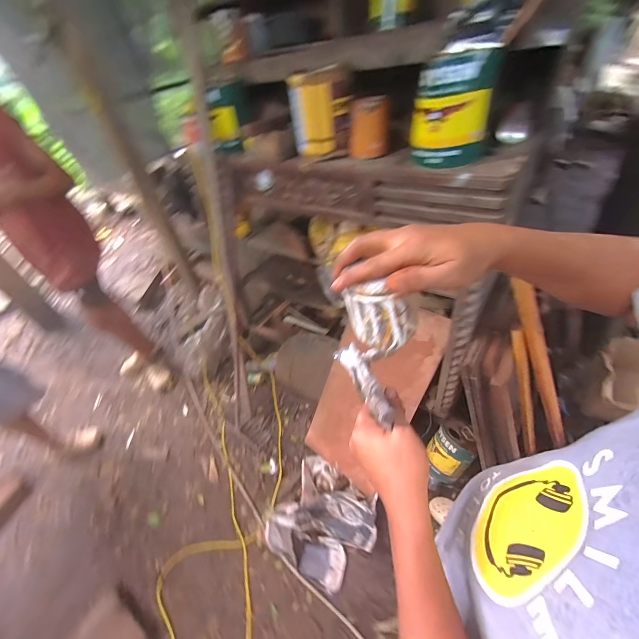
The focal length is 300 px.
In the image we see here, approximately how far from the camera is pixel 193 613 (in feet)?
3.481

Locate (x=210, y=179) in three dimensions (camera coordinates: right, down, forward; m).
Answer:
(-0.392, -0.503, 1.075)

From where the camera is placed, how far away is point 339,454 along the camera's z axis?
1.377 m

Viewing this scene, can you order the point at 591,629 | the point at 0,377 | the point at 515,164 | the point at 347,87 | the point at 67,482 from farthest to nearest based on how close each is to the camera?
1. the point at 67,482
2. the point at 0,377
3. the point at 347,87
4. the point at 515,164
5. the point at 591,629

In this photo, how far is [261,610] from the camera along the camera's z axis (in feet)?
3.442

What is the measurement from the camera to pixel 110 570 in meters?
1.152

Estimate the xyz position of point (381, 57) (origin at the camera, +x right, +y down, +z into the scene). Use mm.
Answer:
(157, -664, 758)

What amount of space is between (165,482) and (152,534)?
199 mm

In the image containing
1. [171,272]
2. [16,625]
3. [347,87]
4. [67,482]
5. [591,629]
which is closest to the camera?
[591,629]

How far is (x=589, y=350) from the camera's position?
1418mm

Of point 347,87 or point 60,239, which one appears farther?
point 60,239

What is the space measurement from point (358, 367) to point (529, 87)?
0.833m

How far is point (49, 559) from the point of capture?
3.842 ft

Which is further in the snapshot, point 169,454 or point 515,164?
point 169,454

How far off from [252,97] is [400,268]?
4.302 feet

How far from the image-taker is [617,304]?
1.121 feet

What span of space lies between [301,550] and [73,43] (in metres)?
2.564

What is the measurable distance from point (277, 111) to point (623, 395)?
174.4cm

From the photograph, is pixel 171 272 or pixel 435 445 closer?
pixel 435 445

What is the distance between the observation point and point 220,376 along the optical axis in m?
1.803

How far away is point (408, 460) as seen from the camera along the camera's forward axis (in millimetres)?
295

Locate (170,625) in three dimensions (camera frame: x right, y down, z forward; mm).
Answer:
(-522, 1069, 1046)

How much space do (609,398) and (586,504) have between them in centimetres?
118.0
